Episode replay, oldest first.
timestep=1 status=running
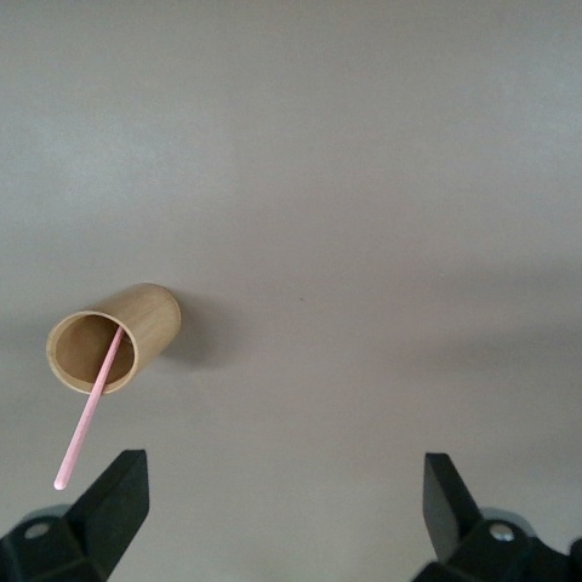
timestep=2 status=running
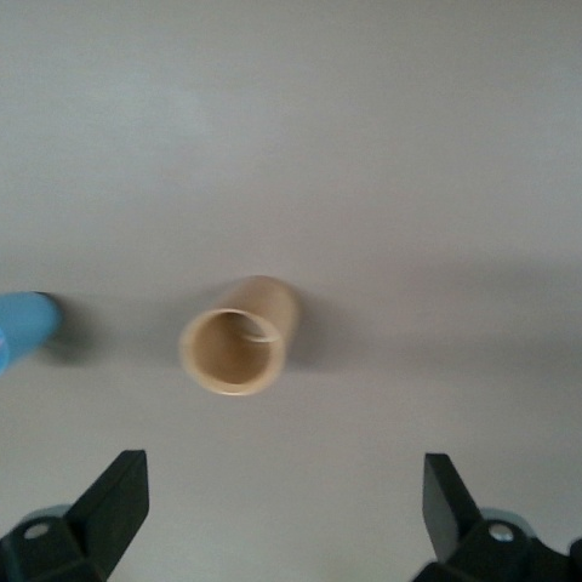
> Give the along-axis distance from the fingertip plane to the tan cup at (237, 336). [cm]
34.0
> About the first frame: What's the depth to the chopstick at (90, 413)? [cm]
40.1
